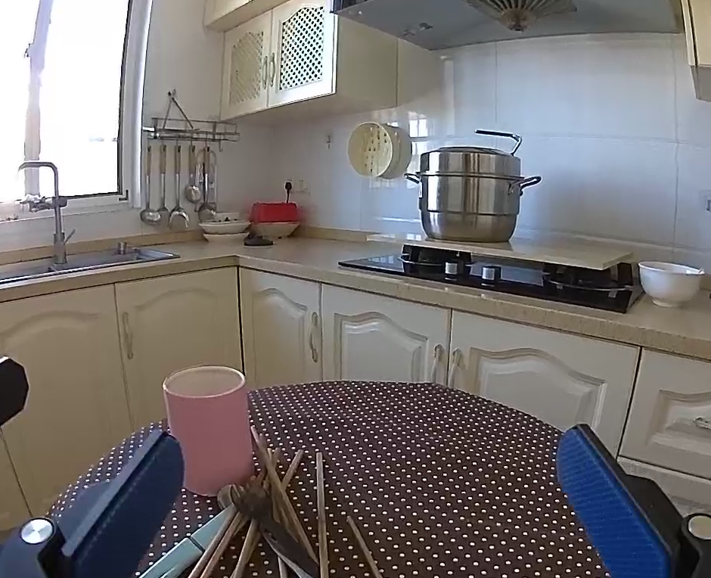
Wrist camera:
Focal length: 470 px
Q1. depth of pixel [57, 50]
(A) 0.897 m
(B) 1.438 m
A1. B

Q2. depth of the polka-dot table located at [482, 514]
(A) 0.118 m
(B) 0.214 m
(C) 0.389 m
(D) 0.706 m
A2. C

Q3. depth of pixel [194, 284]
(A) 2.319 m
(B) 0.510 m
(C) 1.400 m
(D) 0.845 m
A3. C

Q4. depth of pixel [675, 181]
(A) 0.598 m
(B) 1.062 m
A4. B

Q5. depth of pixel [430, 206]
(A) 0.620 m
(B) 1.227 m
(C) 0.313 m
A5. B

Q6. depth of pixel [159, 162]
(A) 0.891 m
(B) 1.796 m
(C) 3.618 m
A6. B

